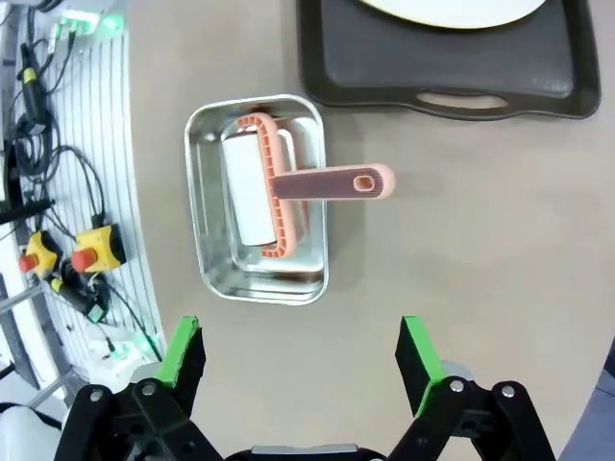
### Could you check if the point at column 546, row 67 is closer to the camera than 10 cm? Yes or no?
no

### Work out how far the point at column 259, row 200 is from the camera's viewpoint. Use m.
Around 0.306 m.

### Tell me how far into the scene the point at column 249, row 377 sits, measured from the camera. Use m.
Looks like 0.424 m.

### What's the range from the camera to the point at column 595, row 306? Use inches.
Close to 11.5 in.

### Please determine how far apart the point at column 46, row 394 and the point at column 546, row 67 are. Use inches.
47.8 in

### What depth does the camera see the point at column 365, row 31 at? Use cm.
It's roughly 28.1 cm from the lens.

